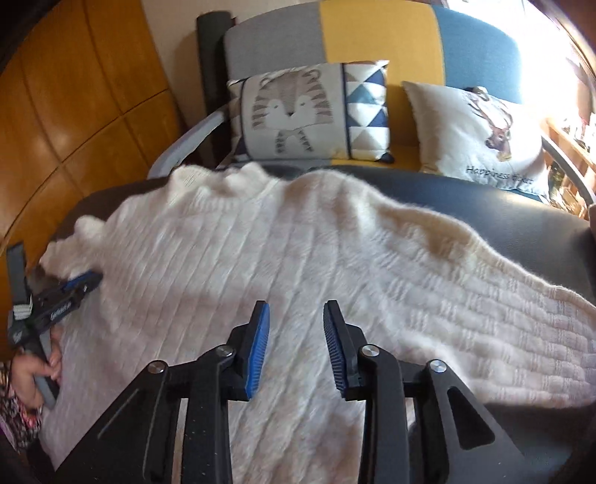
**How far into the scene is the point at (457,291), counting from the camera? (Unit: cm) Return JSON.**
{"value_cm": 14.7}

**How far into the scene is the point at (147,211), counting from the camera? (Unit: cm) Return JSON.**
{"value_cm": 27.1}

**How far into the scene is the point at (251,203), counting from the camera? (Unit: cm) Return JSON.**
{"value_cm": 23.4}

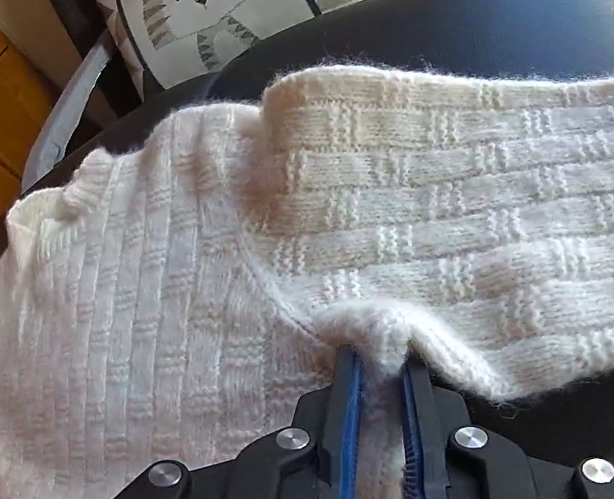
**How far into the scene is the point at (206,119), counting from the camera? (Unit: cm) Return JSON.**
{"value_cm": 25.1}

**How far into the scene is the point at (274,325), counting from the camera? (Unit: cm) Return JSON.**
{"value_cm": 16.6}

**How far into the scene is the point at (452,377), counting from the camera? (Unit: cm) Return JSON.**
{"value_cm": 11.8}

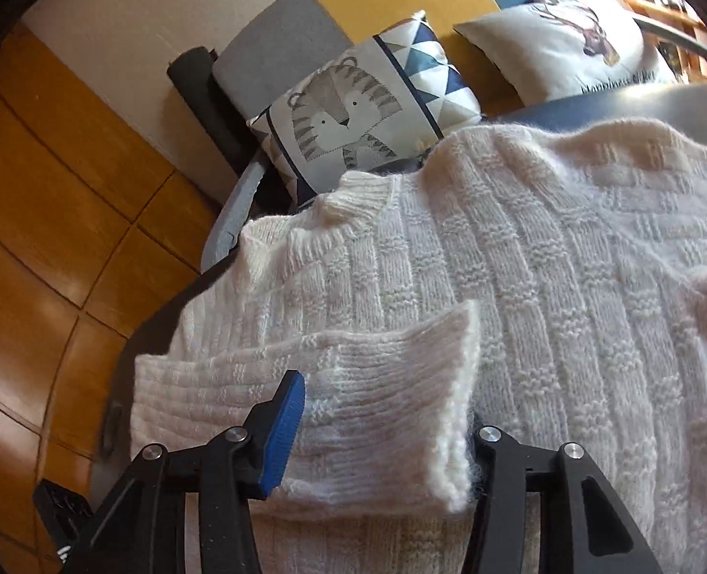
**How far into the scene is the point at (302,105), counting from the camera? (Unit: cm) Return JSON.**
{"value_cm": 59.3}

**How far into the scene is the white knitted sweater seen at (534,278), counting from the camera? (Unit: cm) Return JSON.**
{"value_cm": 10.8}

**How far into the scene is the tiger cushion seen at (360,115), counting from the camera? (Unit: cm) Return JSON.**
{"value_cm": 56.7}

